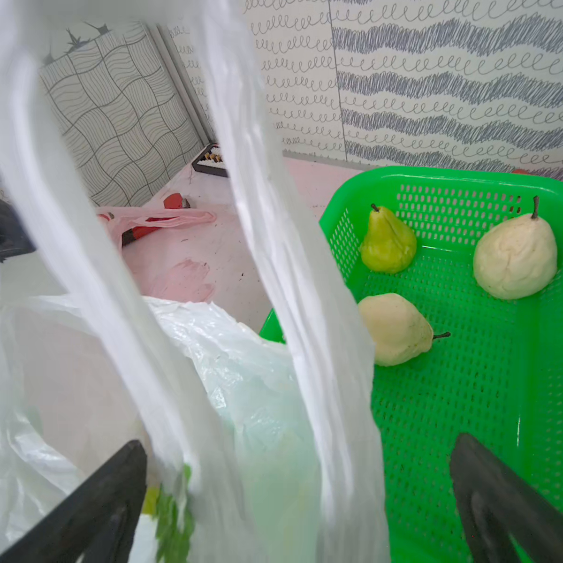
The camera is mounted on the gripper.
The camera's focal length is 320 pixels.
(1) I need to know whether the bright green plastic basket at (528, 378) is less than 43 centimetres from the hand's fingertips. Yes or no?
Solution: Yes.
(2) Right or left: which way to slide the gripper toward the smooth yellow-green pear at (390, 241)?
Solution: right
(3) how far forward must the claw go to be level with the smooth yellow-green pear at (390, 241)
In cm, please. Number only.
Solution: 28.8
